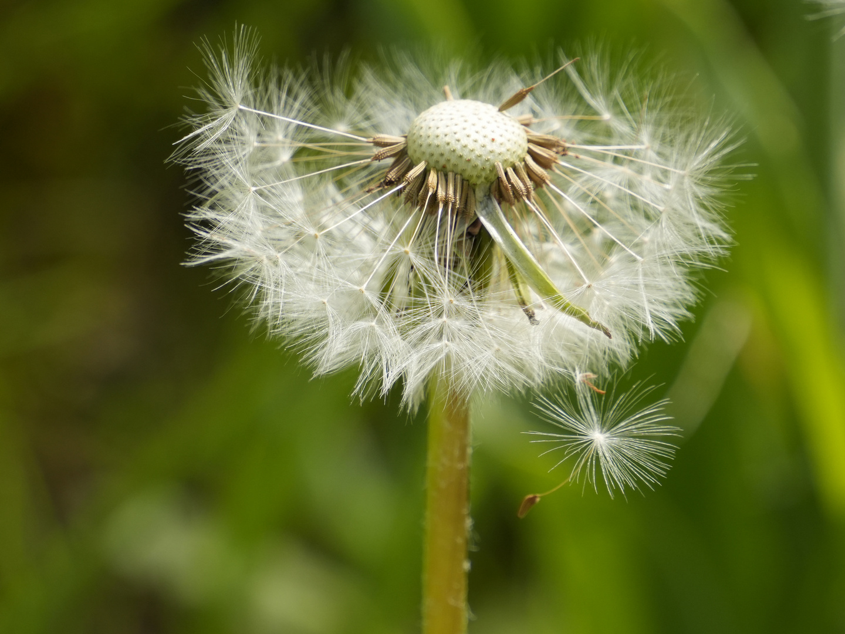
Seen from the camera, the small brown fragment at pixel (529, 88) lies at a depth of 10.1cm.
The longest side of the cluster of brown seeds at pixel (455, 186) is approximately 1.5cm.
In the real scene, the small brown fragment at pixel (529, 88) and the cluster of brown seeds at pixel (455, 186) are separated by 1.5cm, point to point.
